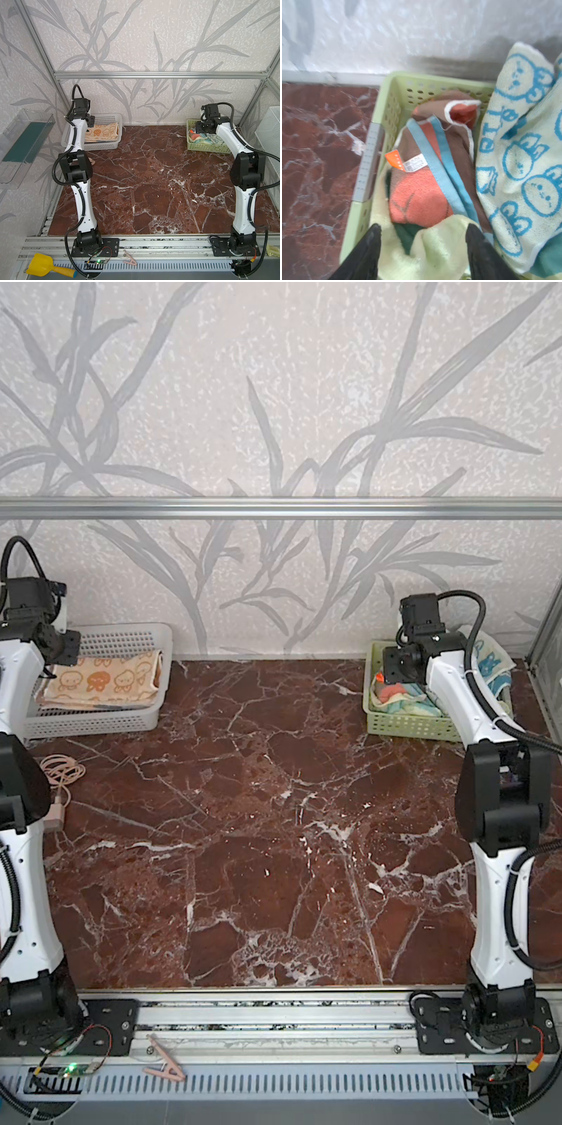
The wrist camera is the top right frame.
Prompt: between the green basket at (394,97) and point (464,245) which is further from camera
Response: The green basket at (394,97).

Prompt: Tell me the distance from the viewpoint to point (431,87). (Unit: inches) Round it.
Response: 8 inches.

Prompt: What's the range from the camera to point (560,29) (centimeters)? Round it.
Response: 20 centimeters.

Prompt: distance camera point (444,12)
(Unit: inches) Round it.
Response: 8 inches.

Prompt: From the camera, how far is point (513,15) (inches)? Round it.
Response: 8 inches.

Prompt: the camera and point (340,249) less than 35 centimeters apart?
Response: Yes.

